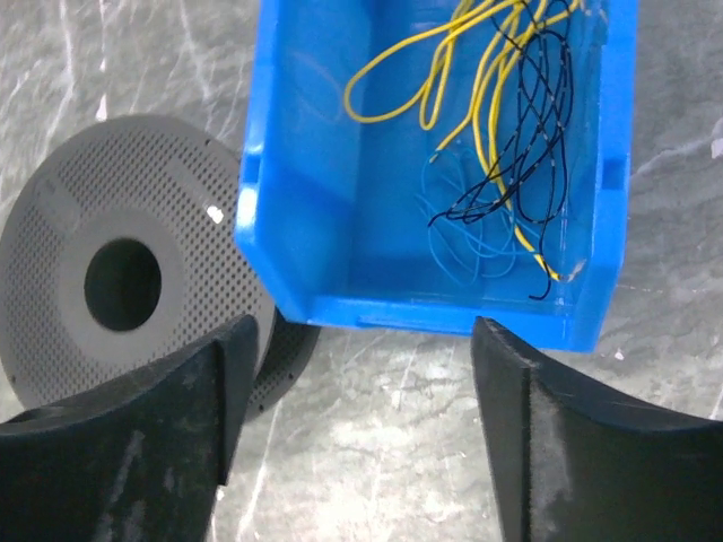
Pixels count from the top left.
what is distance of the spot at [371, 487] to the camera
The spot at [371, 487] is at a depth of 298 mm.
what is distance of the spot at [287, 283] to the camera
The spot at [287, 283] is at a depth of 233 mm.
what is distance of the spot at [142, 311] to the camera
The spot at [142, 311] is at a depth of 315 mm.
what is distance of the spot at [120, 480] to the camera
The spot at [120, 480] is at a depth of 73 mm.
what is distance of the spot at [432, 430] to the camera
The spot at [432, 430] is at a depth of 289 mm.
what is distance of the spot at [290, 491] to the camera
The spot at [290, 491] is at a depth of 314 mm.
